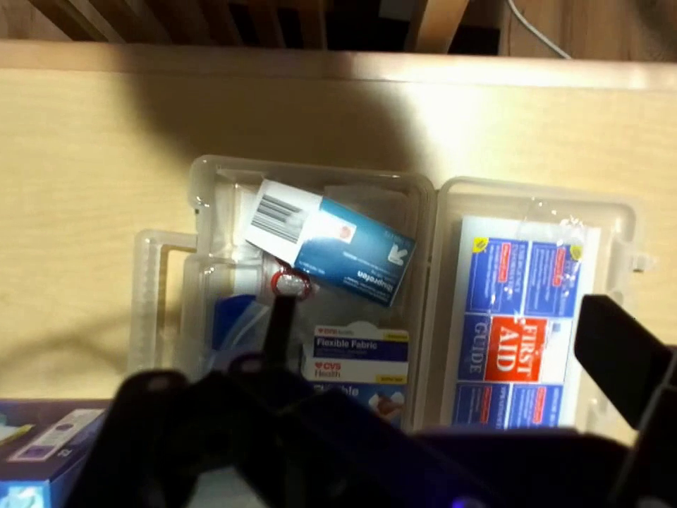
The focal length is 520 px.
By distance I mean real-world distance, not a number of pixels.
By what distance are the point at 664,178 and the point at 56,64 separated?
500 mm

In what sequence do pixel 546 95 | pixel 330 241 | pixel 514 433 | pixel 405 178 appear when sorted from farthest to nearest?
1. pixel 546 95
2. pixel 405 178
3. pixel 330 241
4. pixel 514 433

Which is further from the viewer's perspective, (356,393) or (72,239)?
(72,239)

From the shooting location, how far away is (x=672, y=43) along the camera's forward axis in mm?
1217

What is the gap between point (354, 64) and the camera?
1.360ft

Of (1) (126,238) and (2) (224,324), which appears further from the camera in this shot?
(1) (126,238)

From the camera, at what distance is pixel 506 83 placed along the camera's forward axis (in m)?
0.42

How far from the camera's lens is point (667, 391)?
9.7 centimetres

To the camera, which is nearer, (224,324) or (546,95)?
(224,324)

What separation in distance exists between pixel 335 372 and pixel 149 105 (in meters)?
0.26

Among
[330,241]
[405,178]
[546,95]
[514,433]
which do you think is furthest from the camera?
[546,95]

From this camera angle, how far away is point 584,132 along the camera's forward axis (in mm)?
419

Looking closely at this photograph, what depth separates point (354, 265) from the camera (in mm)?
356

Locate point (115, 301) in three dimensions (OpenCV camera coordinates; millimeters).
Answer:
(-187, 40, 432)

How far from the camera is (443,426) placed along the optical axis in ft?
1.35

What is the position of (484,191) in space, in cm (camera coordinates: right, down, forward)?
(11.1, -4.7, 39.4)

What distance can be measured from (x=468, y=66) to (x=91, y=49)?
302 mm

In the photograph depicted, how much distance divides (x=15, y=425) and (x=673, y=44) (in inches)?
57.41

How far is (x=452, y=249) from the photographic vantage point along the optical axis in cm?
39.7

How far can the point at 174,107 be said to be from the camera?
417 mm

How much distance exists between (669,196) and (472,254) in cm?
17.5

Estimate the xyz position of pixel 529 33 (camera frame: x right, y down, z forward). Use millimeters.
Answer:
(446, -516, 1214)

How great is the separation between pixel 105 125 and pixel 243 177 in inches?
5.40
